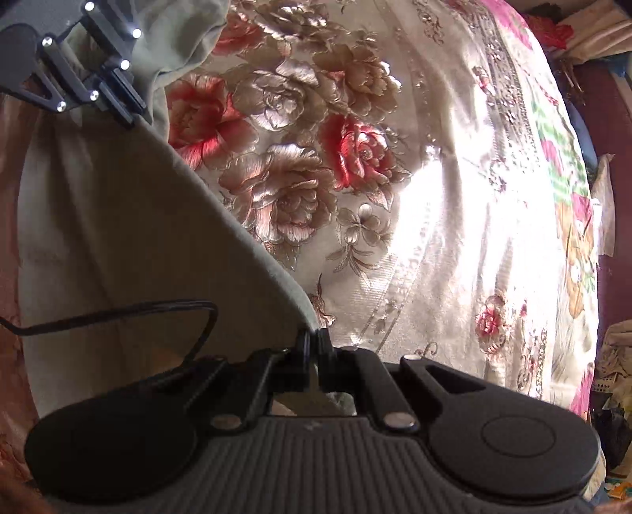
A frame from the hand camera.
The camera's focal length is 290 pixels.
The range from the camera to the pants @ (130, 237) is 170 mm.
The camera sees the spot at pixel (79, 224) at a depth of 163 mm.
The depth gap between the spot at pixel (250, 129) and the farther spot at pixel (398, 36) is 74 mm.
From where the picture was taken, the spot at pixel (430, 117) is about 322 mm away.
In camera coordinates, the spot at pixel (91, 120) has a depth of 161 mm.
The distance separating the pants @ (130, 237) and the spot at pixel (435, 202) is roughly 306 mm.
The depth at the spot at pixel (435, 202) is 313 mm.
